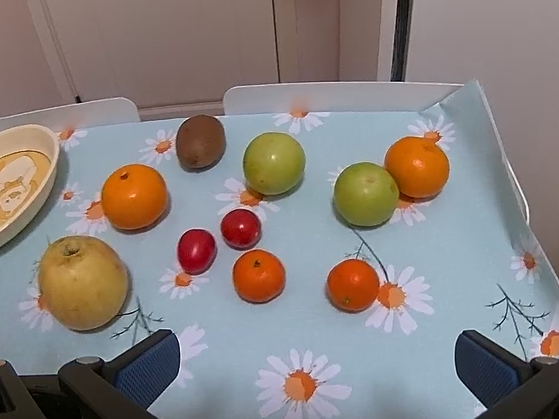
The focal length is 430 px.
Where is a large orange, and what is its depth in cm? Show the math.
Position in the image: (418, 165)
Endpoints: (400, 138), (435, 193)
Apparent span = √((435 − 400)² + (193 − 138)²) = 65 px
Actual span ≈ 5.8 cm
Depth = focal length × actual span / apparent span = 430 × 5.8 / 65 = 38.4 cm
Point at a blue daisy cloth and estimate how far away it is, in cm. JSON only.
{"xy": [287, 373], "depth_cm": 28.8}
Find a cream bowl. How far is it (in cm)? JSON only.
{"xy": [12, 196], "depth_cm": 39.6}
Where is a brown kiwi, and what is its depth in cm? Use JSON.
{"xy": [200, 136], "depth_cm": 40.2}
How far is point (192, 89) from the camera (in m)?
1.391
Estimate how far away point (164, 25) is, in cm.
118.5
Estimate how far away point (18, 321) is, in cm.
30.8
